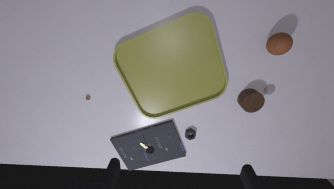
In this image, the depth of the cylinder seen at (250, 100) is roughly 354 mm.
In the photo, the key seen at (147, 148) is found to the left of the gripper.
Measured from the camera, the ball seen at (279, 44) is 293 mm away.
In the tool frame, the tray seen at (172, 66) is offset from the fingertips by 4 mm to the left, 5 mm up and 263 mm forward.
Centering the claw on the ball seen at (279, 44) means moving it 191 mm to the right and 57 mm up.
The TCP must translate sideways to align with the coin seen at (269, 89), by 221 mm to the right.
In the gripper's forward direction, the gap from the tips to the coin seen at (269, 89) measures 268 mm.
